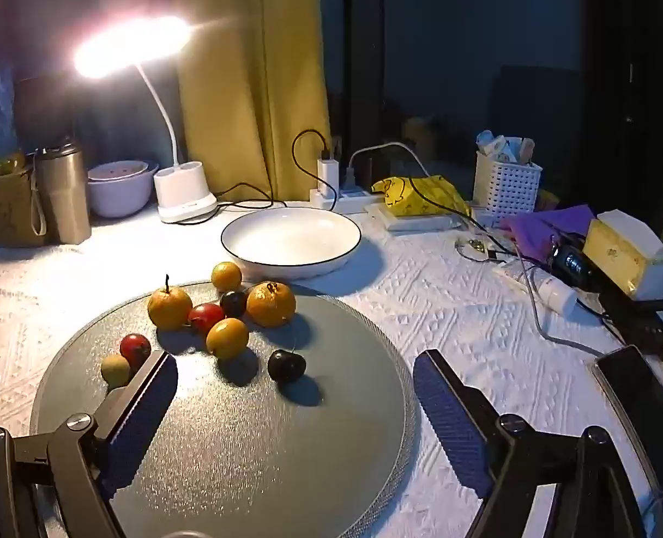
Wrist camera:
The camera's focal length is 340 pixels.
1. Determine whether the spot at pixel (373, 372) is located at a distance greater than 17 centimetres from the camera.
yes
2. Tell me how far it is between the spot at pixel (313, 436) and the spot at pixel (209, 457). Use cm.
about 7.0 centimetres
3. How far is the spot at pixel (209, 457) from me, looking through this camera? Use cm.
about 18.3 centimetres
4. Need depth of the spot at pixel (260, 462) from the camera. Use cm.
about 18.5 centimetres
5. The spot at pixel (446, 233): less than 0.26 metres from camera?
no
